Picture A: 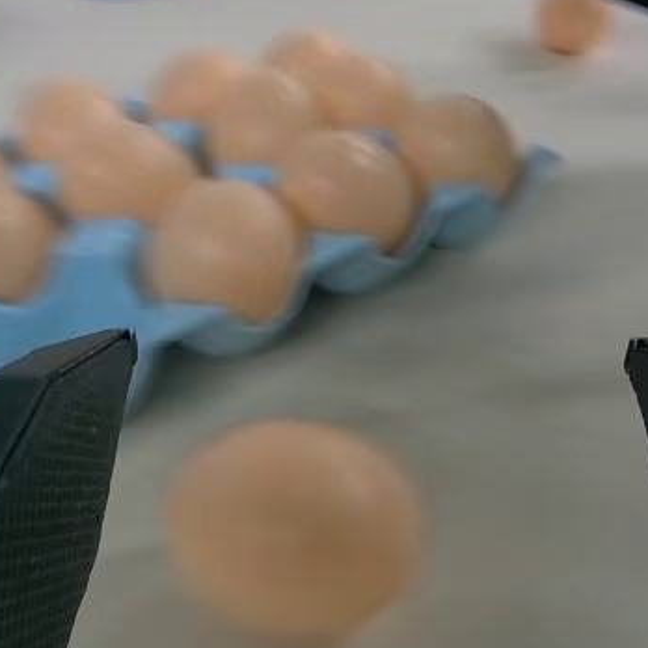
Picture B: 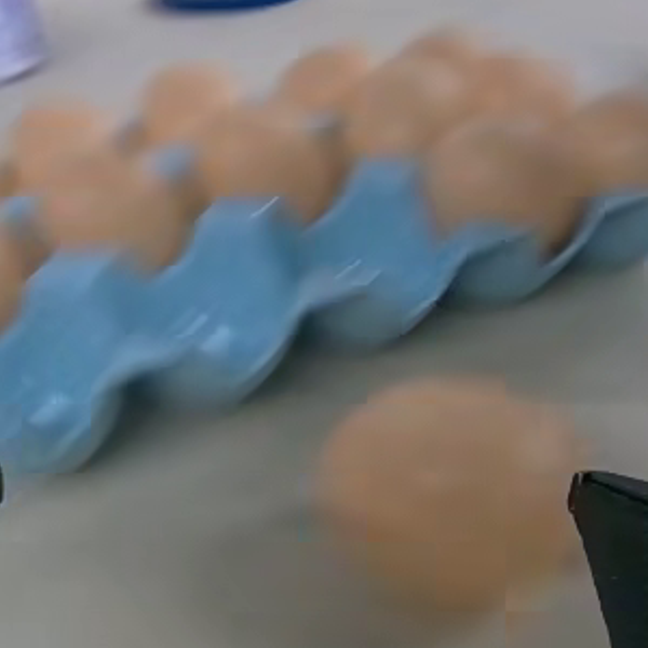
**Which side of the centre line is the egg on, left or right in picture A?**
left

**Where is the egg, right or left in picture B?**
right

